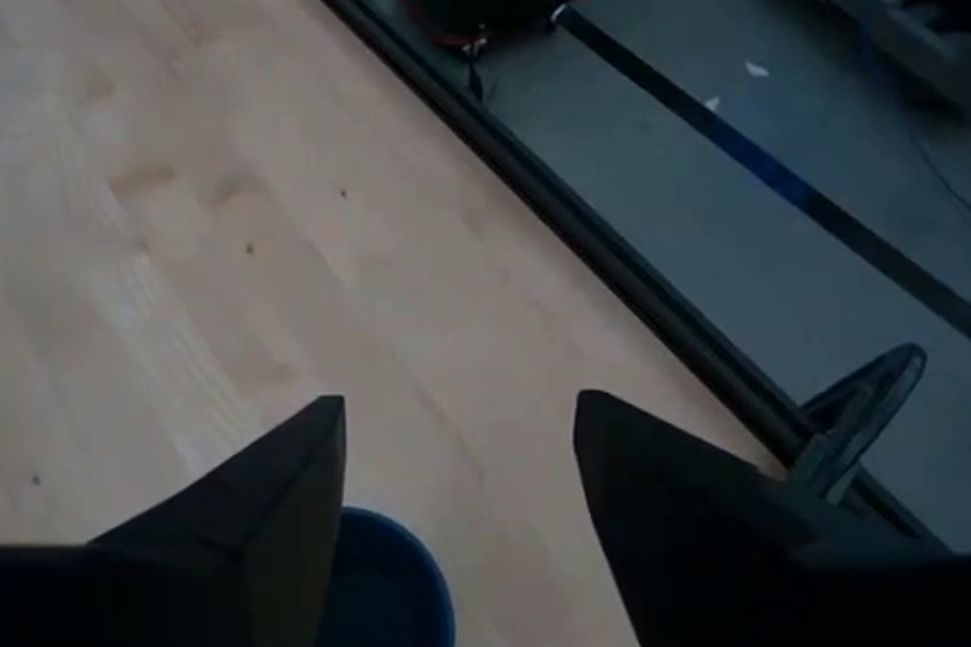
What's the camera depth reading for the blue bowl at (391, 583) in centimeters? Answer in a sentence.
The blue bowl at (391, 583) has a depth from the camera of 23.0 centimeters.
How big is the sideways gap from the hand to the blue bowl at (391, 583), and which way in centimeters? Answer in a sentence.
The lateral move that lines the hand up with the blue bowl at (391, 583) is 1.3 centimeters left.
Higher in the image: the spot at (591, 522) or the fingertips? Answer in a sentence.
The fingertips are higher in the image.
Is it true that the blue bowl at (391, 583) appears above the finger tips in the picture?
No.
